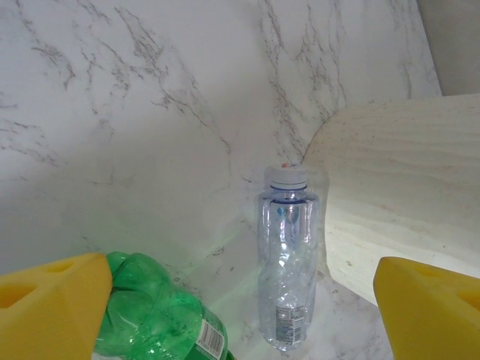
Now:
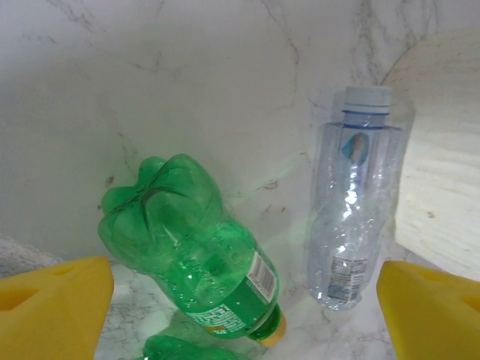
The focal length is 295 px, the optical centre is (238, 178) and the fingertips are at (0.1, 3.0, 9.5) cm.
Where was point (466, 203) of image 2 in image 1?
[369, 255]
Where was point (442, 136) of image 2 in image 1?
[347, 203]
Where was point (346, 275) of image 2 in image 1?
[288, 321]
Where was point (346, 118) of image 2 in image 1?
[274, 193]
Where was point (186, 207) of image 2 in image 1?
[140, 299]
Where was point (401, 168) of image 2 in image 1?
[324, 225]
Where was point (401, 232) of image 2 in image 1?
[334, 275]
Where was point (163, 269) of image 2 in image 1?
[128, 350]
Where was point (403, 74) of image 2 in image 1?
[320, 147]
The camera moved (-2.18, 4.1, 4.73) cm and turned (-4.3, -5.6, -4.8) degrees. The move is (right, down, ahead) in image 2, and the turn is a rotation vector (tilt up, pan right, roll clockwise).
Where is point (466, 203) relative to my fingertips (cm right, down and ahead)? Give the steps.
In image 1: (369, 255)
Lens distortion: small
Corrected for the turn = (369, 255) rotated by (4.3, 5.6, 4.8) degrees = (396, 247)
Parallax in x = 396 - 466 = -70 px
Pixels from centre = 396 - 238 = 158 px
Depth = (focal length · move right - pixels from centre · move ahead) / parallax = (295 · (-2.18) - 158 · 4.73) / (-70) = (-643.1 - 747.34) / (-70) = -1390.44 / (-70) = 19.9 cm
Right of the camera ≈ 15.6 cm
Down from the camera ≈ 1.7 cm
From the fingertips = (right, down, depth) - fingertips = (15.6, 1.7, 19.9) - (0.1, 3.0, 9.5) = (15.5, -1.3, 10.4) cm
Would closing now pinch that exact spot? no
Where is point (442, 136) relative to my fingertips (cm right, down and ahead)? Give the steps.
In image 1: (347, 203)
Lens distortion: small
Corrected for the turn = (347, 203) rotated by (4.3, 5.6, 4.8) degrees = (379, 192)
Parallax in x = 379 - 442 = -63 px
Pixels from centre = 379 - 238 = 141 px
Depth = (focal length · move right - pixels from centre · move ahead) / parallax = (295 · (-2.18) - 141 · 4.73) / (-63) = (-643.1 - 666.93) / (-63) = -1310.03 / (-63) = 20.8 cm
Right of the camera = (x - centre x) · depth / focal length = (442 - 238) · 20.8 / 295 = 14.4 cm
Down from the camera = (y - centre y) · depth / focal length = (136 - 178) · 20.8 / 295 = -3.0 cm
From the fingertips = (right, down, depth) - fingertips = (14.4, -3.0, 20.8) - (0.1, 3.0, 9.5) = (14.3, -6.0, 11.3) cm
Would closing now pinch that exact spot? no
